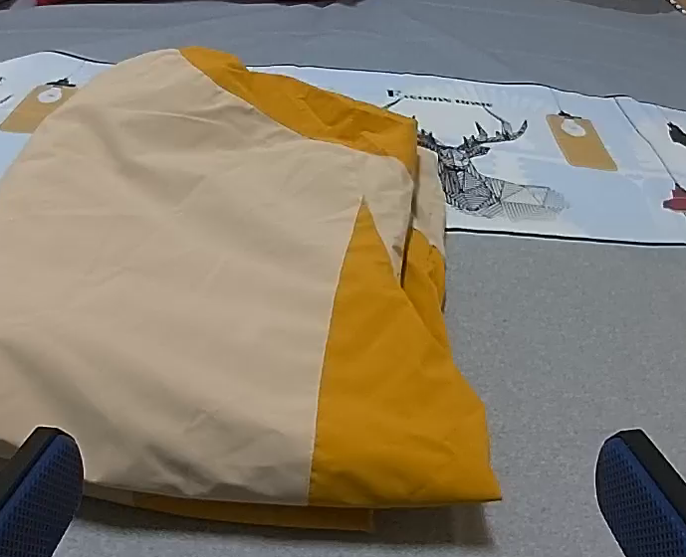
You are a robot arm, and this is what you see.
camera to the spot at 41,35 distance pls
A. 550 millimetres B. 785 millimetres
B
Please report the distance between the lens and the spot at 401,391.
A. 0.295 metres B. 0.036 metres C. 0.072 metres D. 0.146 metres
A
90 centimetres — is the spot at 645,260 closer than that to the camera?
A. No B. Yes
B
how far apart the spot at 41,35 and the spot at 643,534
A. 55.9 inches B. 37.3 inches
B
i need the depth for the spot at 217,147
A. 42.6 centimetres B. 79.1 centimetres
A
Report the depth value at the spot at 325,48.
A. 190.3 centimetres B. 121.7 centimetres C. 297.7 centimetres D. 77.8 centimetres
D
